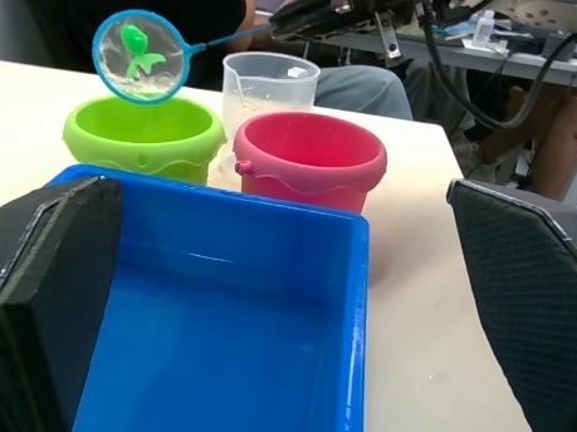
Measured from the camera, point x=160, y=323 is 12 inches away.
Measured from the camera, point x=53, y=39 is 33 inches away.
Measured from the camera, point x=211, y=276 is 13 inches away.
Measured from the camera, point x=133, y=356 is 11 inches away.
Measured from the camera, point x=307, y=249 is 12 inches away.
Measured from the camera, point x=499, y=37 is 47 inches away.
